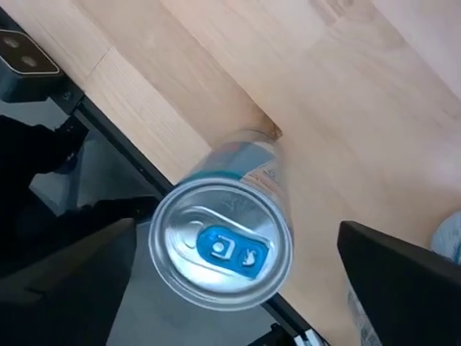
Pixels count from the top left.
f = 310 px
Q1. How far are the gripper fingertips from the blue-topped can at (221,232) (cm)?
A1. 0.7

